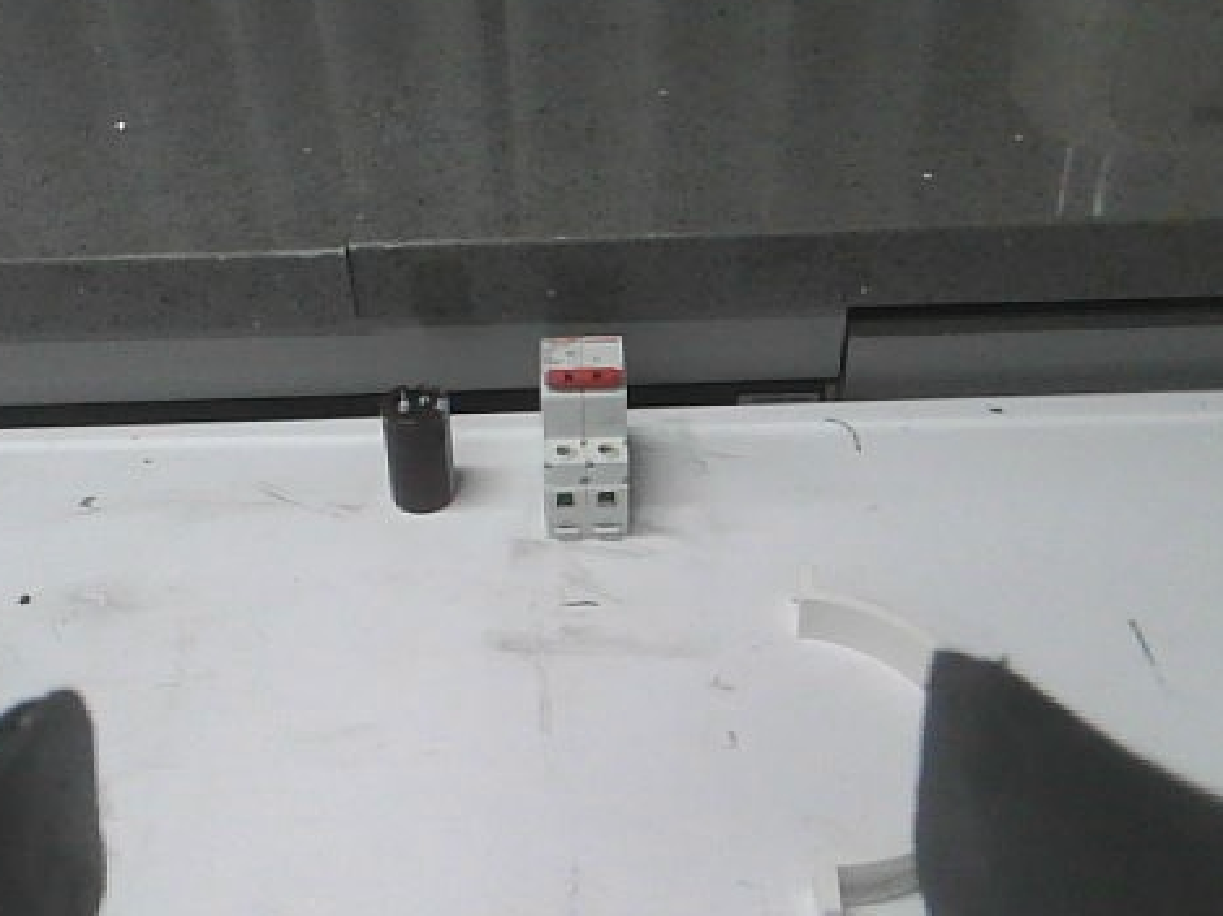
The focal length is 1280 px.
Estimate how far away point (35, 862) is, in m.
0.101
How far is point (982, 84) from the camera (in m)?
0.666
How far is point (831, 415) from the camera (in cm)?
60.6
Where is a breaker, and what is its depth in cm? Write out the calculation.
Position in the image: (586, 383)
Edges: (582, 339), (588, 534)
Span in pixels = √((588 - 582)² + (534 - 339)²) = 195 px
Real span ≈ 8.2 cm
Depth = focal length · real span / span in pixels = 1280 · 8.2 / 195 = 53.8 cm
